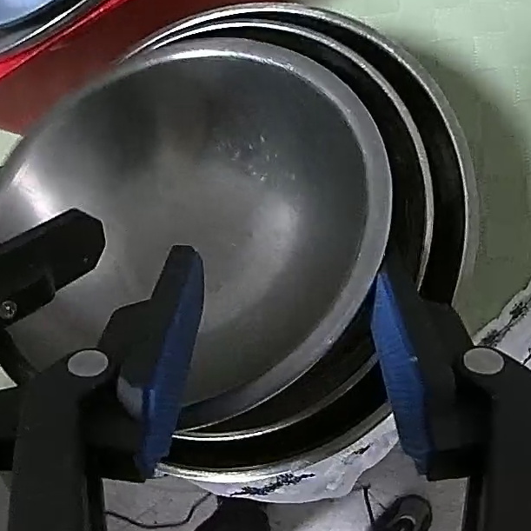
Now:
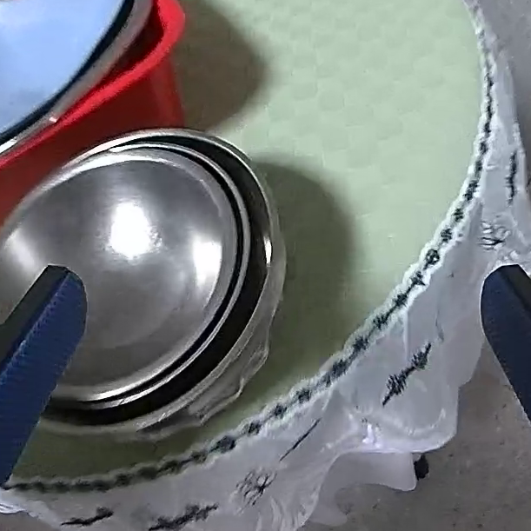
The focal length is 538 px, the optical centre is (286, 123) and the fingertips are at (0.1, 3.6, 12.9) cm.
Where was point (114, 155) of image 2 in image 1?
[201, 42]
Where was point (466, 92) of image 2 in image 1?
out of view
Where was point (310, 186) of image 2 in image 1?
[458, 81]
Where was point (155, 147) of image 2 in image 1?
[258, 32]
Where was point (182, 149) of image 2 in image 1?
[295, 32]
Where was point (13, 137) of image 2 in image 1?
[62, 11]
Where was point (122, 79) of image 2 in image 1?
out of view
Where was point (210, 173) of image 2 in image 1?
[341, 79]
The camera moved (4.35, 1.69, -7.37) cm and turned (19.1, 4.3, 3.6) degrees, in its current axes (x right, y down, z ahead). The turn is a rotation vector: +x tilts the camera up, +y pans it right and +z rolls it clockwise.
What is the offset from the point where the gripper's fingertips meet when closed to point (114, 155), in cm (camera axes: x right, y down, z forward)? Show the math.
Match in image 1: (201, 42)
Lens distortion: small
With the camera's turn undone = (201, 42) rotated by (-19.1, -4.3, -3.6) degrees = (159, 230)
Parallax in y = 230 - 155 = 75 px
Pixels from centre = 230 - 123 = 107 px
Depth = (focal length * move down - pixels from centre * move ahead) / parallax = (538 * 1.69 - 107 * (-7.37)) / 75 = (909.22 - (-788.59)) / 75 = 1697.81 / 75 = 22.6 cm
Right of the camera ~ -7.5 cm
Down from the camera ~ 1.4 cm
From the fingertips = (right, down, depth) - fingertips = (-7.5, 1.4, 22.6) - (0.1, 3.6, 12.9) = (-7.6, -2.2, 9.7) cm
Is that point where the fingertips would close? no
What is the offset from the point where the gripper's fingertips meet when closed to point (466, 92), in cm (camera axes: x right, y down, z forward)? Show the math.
Match in image 1: out of view, so can't triangulate
Depth by eye ~ 30.2 cm
Right of the camera ~ 10.5 cm
Down from the camera ~ -1.8 cm
From the fingertips = (right, down, depth) - fingertips = (10.5, -1.8, 30.2) - (0.1, 3.6, 12.9) = (10.4, -5.4, 17.3) cm
Is that point where the fingertips would close? no
